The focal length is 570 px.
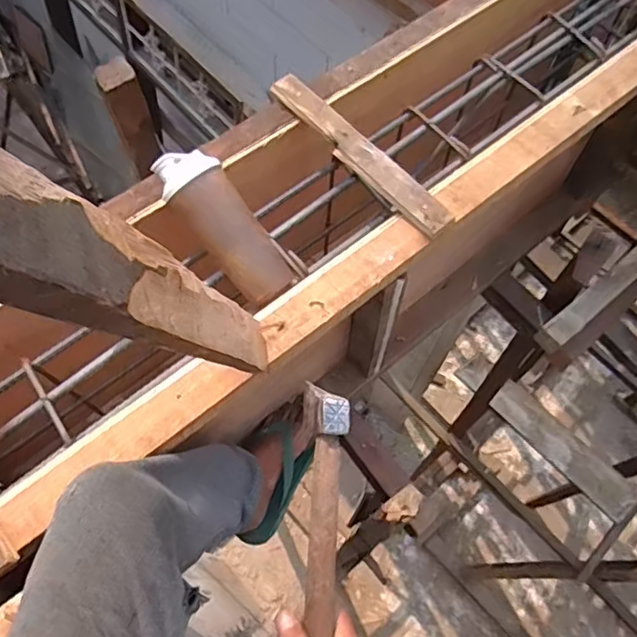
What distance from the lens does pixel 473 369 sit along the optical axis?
7.573ft

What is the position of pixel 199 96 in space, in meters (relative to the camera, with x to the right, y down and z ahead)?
(-0.539, -1.002, 2.577)

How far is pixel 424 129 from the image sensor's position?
0.877 meters

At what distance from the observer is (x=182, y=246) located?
0.831 meters

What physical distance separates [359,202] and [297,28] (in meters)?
1.389

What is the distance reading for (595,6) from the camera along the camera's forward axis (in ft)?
3.410

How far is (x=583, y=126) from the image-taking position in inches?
32.33

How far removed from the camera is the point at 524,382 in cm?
222.2

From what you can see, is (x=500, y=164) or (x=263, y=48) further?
(x=263, y=48)

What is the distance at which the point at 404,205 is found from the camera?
2.391ft

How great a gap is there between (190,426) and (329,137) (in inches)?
16.76

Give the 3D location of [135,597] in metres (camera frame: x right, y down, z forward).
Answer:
(-0.147, 0.225, 0.458)

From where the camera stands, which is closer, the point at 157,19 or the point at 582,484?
the point at 582,484

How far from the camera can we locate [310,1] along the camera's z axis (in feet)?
6.588

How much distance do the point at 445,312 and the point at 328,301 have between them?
1.616 ft

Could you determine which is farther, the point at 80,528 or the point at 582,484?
the point at 582,484

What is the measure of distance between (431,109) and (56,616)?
83.1 cm

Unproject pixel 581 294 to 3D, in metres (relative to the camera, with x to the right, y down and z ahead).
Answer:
(0.483, -0.044, 1.046)

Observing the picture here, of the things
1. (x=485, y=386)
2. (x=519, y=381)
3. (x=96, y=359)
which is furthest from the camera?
(x=519, y=381)

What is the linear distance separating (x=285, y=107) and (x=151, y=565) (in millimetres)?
612

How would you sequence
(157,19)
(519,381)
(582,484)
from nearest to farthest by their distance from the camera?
(582,484), (519,381), (157,19)

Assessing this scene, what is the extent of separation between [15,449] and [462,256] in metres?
0.830

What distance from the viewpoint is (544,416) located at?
220.1 cm
